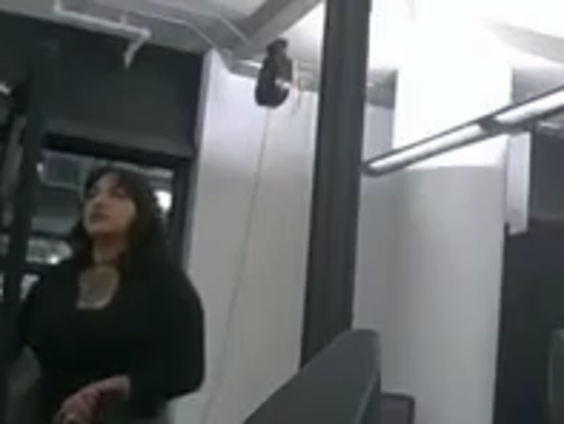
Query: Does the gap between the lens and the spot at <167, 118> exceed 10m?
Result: no
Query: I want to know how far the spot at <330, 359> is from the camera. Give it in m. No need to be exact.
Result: about 0.1m
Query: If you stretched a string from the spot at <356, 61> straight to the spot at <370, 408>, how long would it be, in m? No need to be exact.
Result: about 0.8m
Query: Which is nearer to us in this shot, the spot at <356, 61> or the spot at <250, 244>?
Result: the spot at <356, 61>
